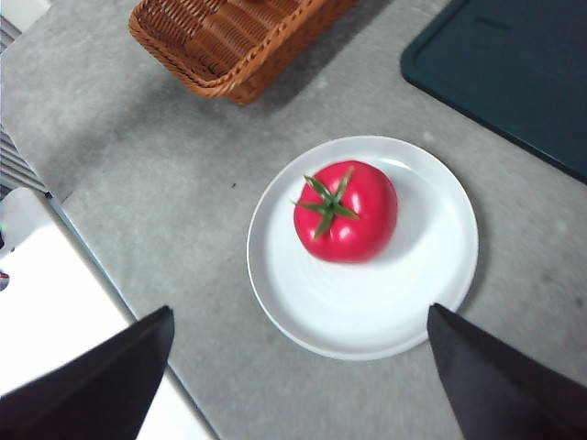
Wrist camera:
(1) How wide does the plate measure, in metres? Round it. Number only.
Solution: 0.19
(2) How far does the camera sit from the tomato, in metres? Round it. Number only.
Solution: 0.29
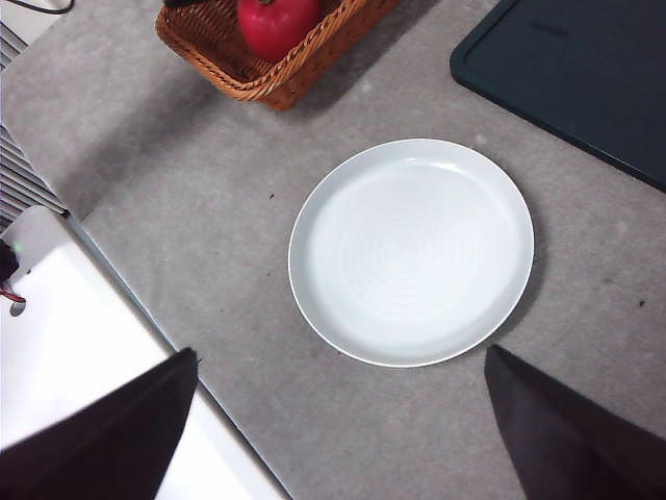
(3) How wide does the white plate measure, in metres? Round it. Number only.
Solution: 0.18
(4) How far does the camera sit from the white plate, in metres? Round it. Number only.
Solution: 0.37
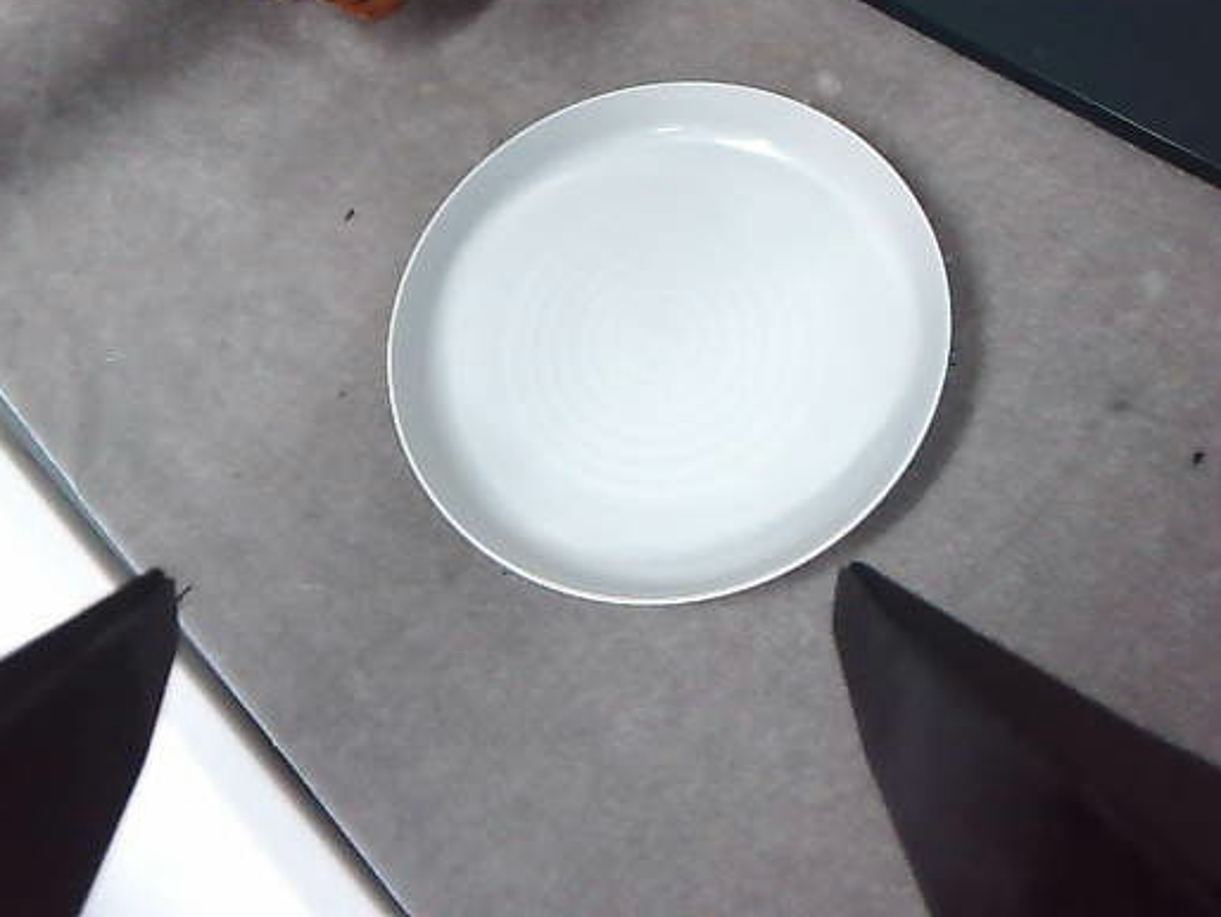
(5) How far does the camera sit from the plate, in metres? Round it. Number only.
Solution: 0.37
